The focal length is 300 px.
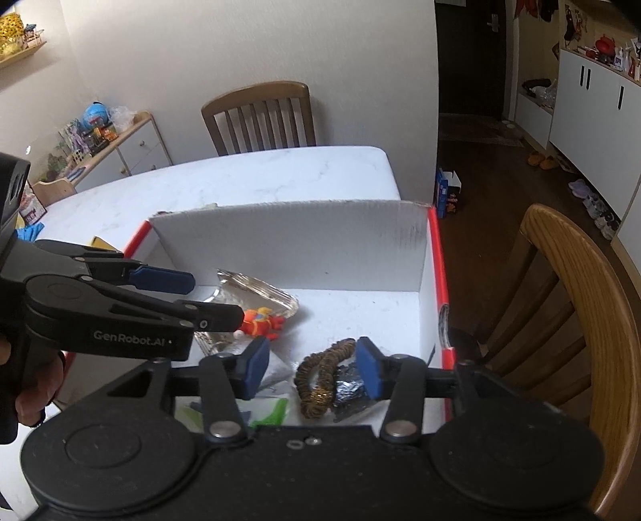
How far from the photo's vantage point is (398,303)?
28.9 cm

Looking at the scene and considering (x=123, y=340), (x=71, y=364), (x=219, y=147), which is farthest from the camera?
(x=219, y=147)

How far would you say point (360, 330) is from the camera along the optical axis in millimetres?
276

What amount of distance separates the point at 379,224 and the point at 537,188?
2.012m

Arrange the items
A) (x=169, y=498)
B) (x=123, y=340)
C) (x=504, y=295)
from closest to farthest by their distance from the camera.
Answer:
(x=169, y=498)
(x=123, y=340)
(x=504, y=295)

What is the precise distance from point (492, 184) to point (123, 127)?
6.889 ft

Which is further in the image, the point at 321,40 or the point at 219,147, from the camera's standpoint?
the point at 219,147

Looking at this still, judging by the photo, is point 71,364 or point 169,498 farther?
point 71,364

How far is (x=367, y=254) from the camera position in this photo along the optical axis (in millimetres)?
268

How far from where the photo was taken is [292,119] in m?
1.087

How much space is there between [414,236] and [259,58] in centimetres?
113.5

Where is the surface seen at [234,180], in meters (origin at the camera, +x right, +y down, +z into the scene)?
(-0.148, -0.171, 0.516)

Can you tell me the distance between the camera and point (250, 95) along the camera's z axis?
3.326ft

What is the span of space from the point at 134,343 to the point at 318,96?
1.224 metres

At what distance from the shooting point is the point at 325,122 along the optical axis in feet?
3.797

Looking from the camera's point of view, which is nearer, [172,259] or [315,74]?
[172,259]

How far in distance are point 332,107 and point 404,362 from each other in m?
1.238

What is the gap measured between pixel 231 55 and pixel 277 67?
0.202 metres

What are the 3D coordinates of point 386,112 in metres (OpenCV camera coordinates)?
(0.298, -0.672, 1.090)

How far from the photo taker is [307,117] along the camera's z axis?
104.2cm

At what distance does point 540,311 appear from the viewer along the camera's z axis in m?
0.960

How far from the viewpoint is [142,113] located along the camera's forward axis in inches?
43.43

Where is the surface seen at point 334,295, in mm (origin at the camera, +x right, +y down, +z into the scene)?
(20, 22, 308)
